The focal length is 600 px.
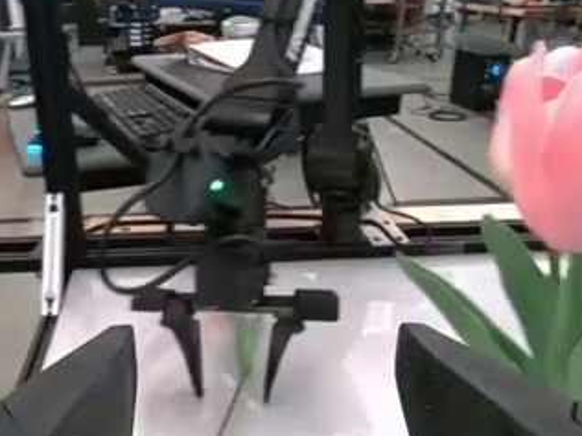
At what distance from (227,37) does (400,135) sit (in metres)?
3.09

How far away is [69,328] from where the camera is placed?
0.63 metres

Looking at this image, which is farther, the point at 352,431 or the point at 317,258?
the point at 317,258

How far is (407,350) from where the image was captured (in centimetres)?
10.3

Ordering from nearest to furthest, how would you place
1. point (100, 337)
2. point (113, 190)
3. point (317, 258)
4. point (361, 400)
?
point (100, 337)
point (361, 400)
point (317, 258)
point (113, 190)

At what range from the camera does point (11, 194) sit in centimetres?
308.9

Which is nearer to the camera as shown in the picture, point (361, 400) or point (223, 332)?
point (361, 400)

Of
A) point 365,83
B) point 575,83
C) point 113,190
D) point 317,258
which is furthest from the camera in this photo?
point 365,83

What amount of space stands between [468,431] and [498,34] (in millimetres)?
5604

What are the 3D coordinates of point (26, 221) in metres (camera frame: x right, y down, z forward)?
(-1.290, 0.015, 2.771)

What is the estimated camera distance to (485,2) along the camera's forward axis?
526.1 cm

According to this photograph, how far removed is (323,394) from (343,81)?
339 mm

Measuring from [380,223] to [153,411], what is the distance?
464mm

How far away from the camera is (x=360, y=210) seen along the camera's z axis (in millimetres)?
815

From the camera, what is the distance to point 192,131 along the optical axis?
1.604 ft

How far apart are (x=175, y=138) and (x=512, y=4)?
16.863 ft

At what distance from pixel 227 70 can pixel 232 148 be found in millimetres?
806

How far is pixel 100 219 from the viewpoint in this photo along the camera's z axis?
87.4 centimetres

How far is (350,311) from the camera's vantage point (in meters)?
0.69

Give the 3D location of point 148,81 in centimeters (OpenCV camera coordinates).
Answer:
(-34.1, -32.2, 140.0)

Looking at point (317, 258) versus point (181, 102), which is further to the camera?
point (181, 102)

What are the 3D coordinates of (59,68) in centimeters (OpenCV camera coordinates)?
(-26.0, -16.8, 65.2)

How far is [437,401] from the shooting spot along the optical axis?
91 millimetres
